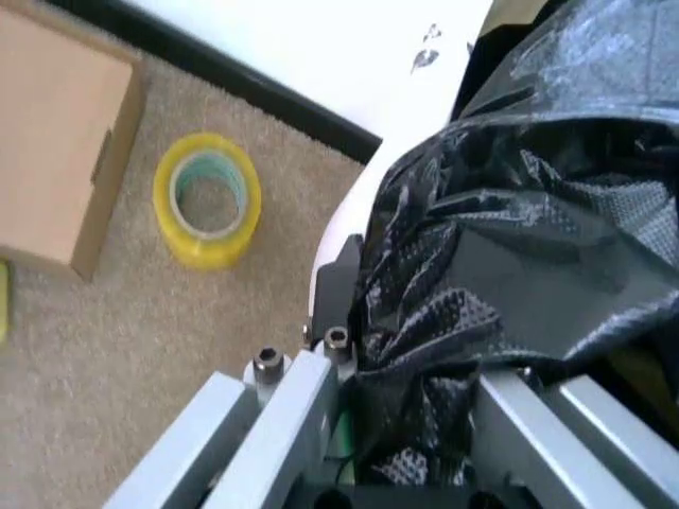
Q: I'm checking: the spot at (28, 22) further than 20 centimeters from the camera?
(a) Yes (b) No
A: a
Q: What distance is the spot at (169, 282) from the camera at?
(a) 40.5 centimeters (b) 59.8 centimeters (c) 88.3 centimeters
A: a
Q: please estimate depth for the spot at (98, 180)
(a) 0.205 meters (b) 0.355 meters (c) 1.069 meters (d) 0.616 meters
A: b
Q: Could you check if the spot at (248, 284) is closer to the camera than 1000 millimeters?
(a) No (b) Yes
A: b
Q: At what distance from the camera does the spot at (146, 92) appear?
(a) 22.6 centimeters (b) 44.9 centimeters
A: b
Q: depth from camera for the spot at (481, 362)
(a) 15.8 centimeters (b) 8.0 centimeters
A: b
